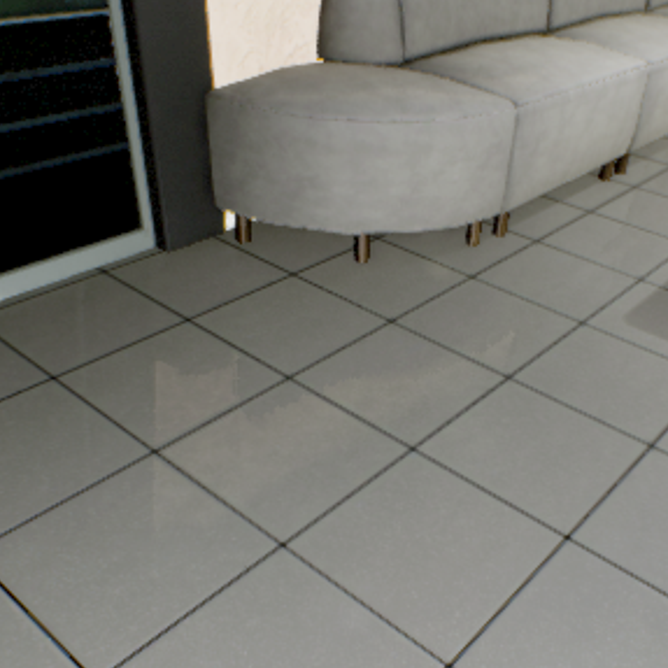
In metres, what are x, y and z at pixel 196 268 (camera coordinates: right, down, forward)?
(-0.52, -0.23, 3.00)

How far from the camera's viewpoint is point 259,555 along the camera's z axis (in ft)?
5.70

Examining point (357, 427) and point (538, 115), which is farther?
point (538, 115)

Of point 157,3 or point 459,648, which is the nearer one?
point 459,648

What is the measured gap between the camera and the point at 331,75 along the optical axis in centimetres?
298

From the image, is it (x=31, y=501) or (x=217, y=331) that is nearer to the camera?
(x=31, y=501)

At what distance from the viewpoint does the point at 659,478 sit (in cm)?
197

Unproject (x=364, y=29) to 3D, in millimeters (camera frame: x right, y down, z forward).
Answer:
(140, -1207, 3176)

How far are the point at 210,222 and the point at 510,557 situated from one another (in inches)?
79.2

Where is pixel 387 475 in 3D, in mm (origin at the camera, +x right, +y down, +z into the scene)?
(149, 392, 1976)

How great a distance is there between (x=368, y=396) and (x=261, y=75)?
4.76 ft

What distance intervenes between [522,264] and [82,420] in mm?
1845

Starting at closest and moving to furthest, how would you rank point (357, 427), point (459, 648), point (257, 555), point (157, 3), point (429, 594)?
point (459, 648)
point (429, 594)
point (257, 555)
point (357, 427)
point (157, 3)

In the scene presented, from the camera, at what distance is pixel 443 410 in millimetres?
2231

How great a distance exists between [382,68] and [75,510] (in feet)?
7.14

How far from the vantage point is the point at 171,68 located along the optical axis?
9.31ft

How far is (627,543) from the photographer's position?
1762 mm

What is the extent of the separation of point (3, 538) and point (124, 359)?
78cm

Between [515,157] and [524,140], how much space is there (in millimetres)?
73

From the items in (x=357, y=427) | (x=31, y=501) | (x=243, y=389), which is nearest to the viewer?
(x=31, y=501)

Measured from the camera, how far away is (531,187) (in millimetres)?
3267

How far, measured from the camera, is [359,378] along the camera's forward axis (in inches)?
93.5

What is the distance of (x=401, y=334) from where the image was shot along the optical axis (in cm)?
261
